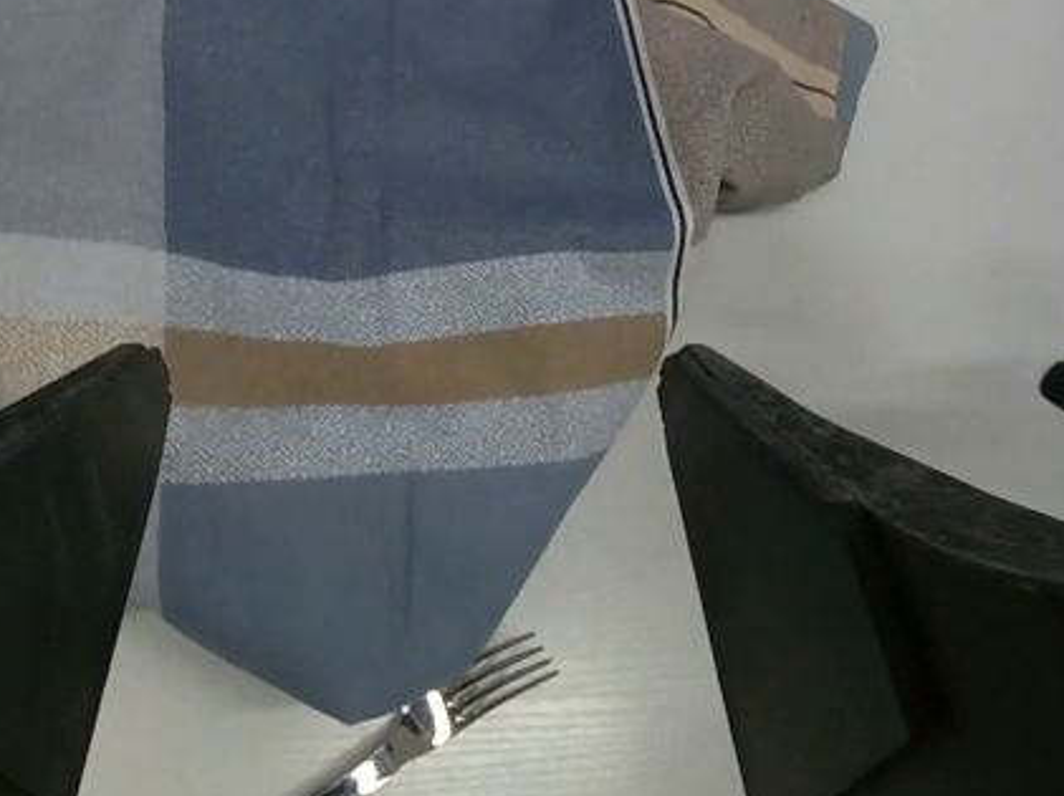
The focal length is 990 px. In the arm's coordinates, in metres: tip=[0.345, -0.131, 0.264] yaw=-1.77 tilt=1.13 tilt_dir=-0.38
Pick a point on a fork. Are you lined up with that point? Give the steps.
Fork: at (514, 665)
Spot straight below the gripper: (229, 422)
Gap right in the picture ≈ 0.129 m
Gap up in the picture ≈ -0.097 m
Picture right, in the arm's axes = (cos(yaw), sin(yaw)) = (cos(-1.77), sin(-1.77)) = (-0.198, -0.980)
Picture up, in the arm's axes = (-sin(yaw), cos(yaw)) = (0.980, -0.198)
Move = gap right × picture right + gap up × picture up = 0.129 × (-0.198, -0.980) + (-0.097) × (0.980, -0.198) = (-0.121, -0.107) m
Target = tip + move = (0.345, -0.131) + (-0.121, -0.107) = (0.224, -0.238) m
Length of the move = √((-0.121)² + (-0.107)²) = 0.162 m
Lined up (within 0.02 m)? 0.162 ≥ 0.02, so no
